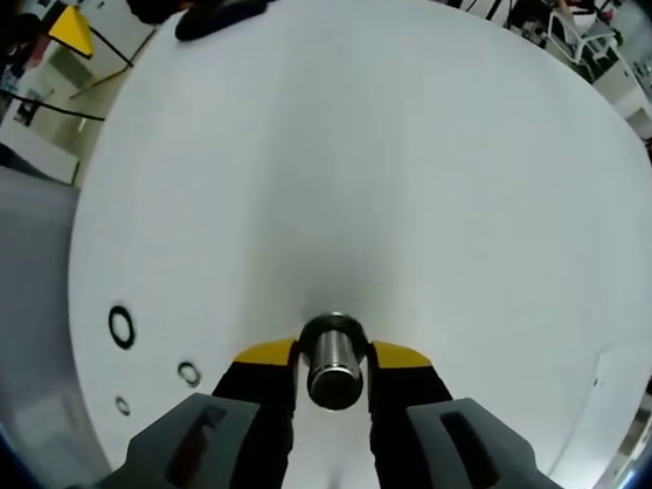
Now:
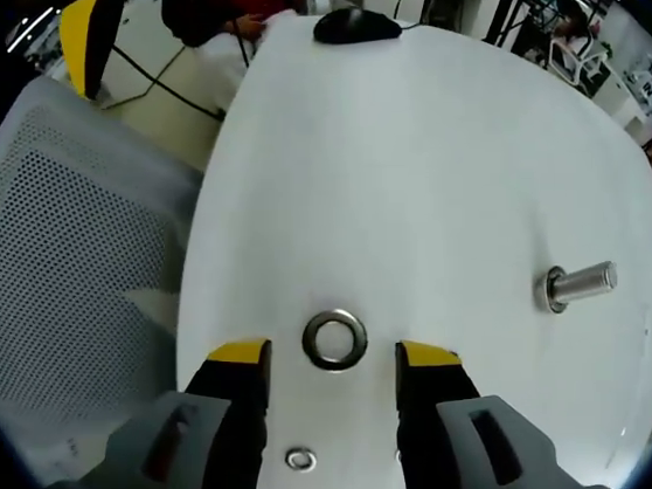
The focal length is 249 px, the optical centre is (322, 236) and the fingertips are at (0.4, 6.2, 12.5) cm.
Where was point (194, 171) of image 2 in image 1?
[76, 189]
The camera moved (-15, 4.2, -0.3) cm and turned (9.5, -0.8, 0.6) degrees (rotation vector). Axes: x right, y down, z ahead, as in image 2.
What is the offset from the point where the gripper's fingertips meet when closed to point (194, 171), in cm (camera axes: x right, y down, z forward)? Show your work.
In image 1: (76, 189)
Lens distortion: too large to triangulate
Estimated depth: about 18.2 cm
Right of the camera: about -10.6 cm
Down from the camera: about -5.4 cm
Offset = (right, down, depth) - fingertips = (-10.6, -5.4, 18.2) - (0.4, 6.2, 12.5) = (-11.0, -11.6, 5.7) cm
Would the fingertips close on that exact spot? no
